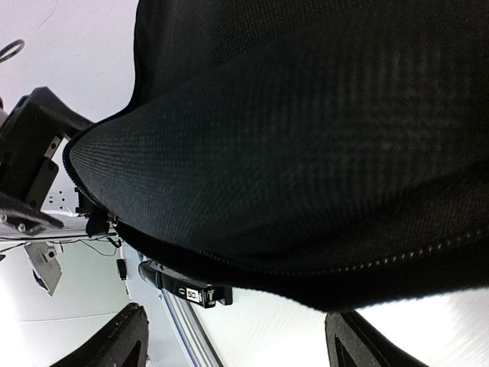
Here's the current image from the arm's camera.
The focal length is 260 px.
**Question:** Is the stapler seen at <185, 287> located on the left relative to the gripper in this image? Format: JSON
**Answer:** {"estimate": true}

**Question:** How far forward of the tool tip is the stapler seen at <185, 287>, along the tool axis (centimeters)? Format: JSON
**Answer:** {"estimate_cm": 12.9}

